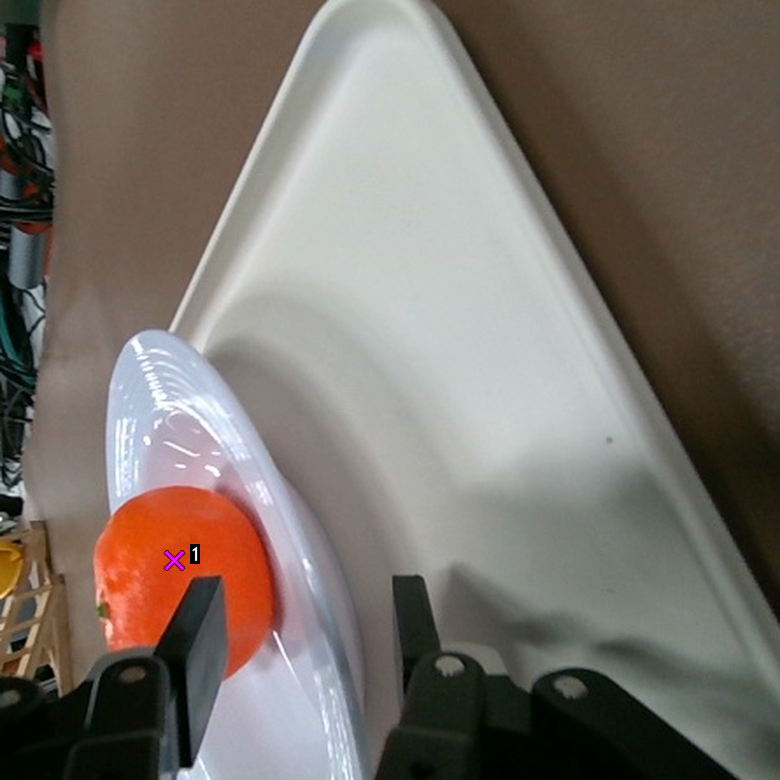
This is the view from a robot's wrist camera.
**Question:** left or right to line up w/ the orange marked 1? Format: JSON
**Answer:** {"result": "left"}

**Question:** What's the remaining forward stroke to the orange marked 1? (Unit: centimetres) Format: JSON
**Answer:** {"result_cm": 4.6}

